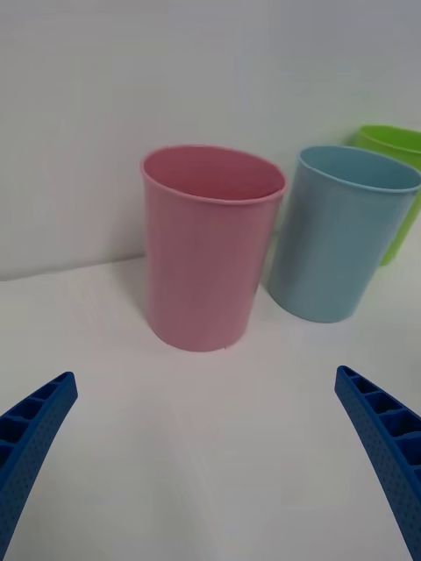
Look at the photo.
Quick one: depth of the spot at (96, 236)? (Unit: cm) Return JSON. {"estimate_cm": 56.0}
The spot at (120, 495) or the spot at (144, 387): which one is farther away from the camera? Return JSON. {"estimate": "spot at (144, 387)"}
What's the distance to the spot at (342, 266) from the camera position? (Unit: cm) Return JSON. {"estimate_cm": 47.0}
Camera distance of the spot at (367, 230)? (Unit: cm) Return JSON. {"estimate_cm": 43.0}
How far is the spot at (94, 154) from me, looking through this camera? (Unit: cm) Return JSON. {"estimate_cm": 48.1}
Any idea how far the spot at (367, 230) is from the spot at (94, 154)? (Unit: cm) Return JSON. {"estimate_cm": 38.0}
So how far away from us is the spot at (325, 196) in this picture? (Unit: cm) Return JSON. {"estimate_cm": 41.9}
